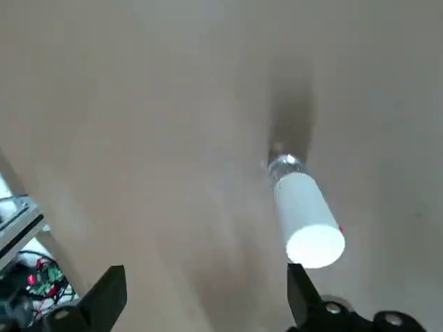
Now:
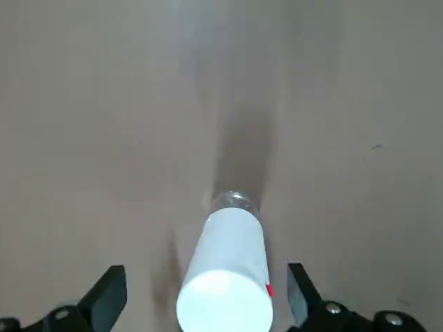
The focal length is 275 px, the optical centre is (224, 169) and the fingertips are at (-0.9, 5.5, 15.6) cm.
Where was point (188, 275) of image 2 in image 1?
[286, 234]
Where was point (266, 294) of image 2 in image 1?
[339, 231]
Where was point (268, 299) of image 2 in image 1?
[341, 234]
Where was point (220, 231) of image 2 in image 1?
[293, 194]
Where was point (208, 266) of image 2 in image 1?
[299, 224]
